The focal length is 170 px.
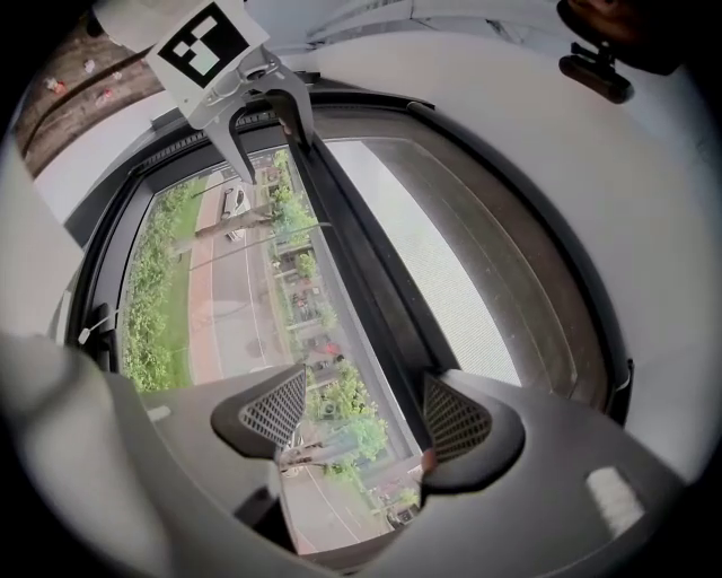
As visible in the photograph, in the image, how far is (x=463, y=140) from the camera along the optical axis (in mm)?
286

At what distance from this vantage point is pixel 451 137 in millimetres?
300

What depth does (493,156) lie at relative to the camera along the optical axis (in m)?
0.263
